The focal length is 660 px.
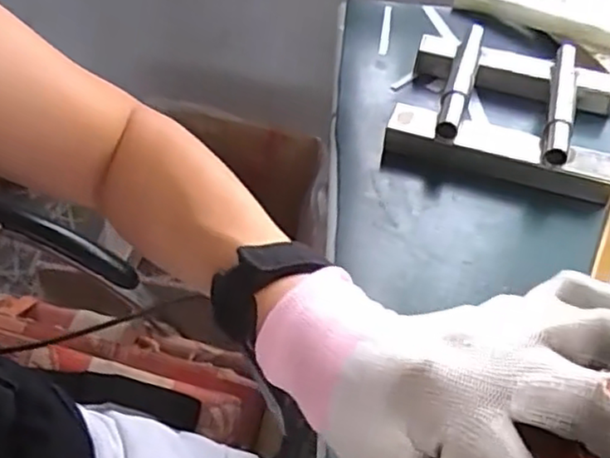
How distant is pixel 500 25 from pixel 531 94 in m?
0.149

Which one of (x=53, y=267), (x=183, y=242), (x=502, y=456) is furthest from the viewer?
(x=53, y=267)

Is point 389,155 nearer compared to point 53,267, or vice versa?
point 389,155

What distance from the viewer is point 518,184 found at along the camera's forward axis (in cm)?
55.4

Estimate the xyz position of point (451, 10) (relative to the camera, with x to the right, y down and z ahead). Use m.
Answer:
(0.168, -0.248, 0.762)

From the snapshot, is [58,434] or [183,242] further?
[58,434]

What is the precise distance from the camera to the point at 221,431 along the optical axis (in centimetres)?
60.8

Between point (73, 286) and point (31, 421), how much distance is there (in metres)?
0.481

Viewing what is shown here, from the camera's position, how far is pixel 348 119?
2.020 feet

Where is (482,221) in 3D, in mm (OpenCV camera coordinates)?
(140, -6, 517)

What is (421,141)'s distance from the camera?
56.2 cm

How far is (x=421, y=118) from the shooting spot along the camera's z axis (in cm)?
57.2

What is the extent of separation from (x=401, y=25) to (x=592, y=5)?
10.32 inches

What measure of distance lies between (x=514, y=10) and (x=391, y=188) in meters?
0.322

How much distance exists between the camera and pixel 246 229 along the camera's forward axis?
32.6cm

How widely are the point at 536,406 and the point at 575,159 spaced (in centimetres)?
40.5

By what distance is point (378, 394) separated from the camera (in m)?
0.218

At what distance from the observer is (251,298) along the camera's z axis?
0.296 meters

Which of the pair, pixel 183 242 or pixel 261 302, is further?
pixel 183 242

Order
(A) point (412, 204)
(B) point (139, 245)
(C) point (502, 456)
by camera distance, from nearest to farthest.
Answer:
1. (C) point (502, 456)
2. (B) point (139, 245)
3. (A) point (412, 204)

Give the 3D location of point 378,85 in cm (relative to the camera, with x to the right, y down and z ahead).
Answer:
(7.3, -14.2, 66.1)

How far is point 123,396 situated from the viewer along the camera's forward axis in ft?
1.924

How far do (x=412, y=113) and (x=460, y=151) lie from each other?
0.181ft
